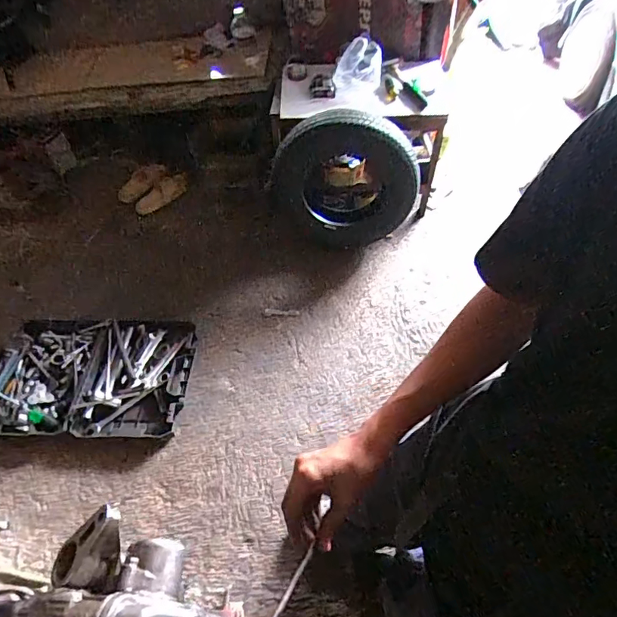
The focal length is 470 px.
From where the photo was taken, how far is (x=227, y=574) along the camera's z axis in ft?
3.968

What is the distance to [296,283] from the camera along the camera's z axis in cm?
171.8

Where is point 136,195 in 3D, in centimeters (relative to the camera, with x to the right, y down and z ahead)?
(-73.9, -48.6, 202.8)

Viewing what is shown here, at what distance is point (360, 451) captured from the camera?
0.493m

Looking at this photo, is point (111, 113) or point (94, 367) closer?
point (94, 367)

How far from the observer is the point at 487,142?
1.901 meters

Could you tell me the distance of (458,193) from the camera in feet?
6.256

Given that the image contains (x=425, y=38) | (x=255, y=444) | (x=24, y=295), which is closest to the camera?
(x=255, y=444)

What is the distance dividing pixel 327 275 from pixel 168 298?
1.923 feet

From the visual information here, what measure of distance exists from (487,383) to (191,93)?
167.3 centimetres

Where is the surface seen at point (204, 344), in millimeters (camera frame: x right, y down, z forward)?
(-350, 121, 1589)

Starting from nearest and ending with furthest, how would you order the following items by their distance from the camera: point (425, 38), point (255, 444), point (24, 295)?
point (255, 444), point (425, 38), point (24, 295)

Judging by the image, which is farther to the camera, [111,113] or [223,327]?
[111,113]

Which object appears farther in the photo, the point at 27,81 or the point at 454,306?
the point at 27,81

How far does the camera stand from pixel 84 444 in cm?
138.6

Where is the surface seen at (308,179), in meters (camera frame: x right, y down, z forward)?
(0.001, -0.447, 1.638)

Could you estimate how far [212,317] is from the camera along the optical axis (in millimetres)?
1665

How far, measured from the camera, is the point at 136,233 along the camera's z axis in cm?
174.3

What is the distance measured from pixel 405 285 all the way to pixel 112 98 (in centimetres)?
134.3

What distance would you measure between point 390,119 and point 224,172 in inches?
25.14

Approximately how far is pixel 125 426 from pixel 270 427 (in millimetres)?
434

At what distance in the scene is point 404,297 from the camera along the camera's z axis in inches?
66.43

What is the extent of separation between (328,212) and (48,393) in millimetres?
1116
